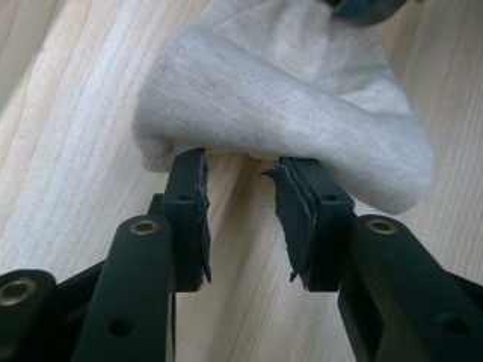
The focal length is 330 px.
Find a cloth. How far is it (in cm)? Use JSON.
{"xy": [270, 85], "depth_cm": 8.3}
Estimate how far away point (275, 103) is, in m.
0.083
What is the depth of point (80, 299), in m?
0.068
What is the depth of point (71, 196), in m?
0.129
